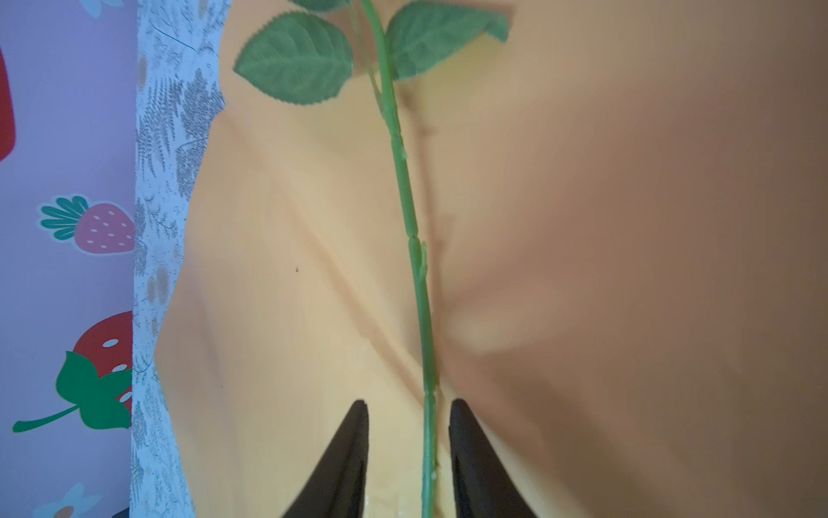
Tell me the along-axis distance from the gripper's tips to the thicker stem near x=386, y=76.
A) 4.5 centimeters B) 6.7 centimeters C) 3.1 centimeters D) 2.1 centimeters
B
